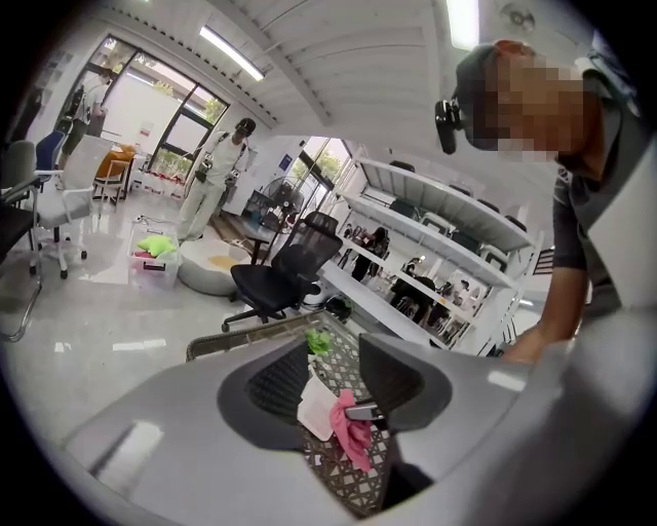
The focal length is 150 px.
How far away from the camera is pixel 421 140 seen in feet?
5.169

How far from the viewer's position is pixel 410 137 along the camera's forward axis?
5.396 ft

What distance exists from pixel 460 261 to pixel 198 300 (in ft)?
7.858

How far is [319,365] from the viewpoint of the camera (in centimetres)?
42.9

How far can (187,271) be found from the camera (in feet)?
3.368

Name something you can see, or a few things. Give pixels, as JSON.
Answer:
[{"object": "calculator", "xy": [313, 404]}]

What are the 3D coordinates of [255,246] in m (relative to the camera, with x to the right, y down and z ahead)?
(-0.624, -0.114, 1.185)

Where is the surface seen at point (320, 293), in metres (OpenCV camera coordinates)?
(-0.118, 0.368, 1.674)

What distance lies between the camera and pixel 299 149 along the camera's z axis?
4.064m

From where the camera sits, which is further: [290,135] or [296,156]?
[296,156]

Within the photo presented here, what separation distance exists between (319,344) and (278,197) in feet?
15.229

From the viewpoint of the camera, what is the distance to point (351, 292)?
1.444m

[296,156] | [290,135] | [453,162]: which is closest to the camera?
[453,162]

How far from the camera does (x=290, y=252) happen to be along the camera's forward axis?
4.503 feet

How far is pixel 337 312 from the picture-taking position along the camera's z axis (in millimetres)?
1543

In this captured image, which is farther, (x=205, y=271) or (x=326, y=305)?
(x=326, y=305)

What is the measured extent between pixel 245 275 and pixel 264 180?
3.739m

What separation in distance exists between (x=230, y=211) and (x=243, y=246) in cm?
162.1
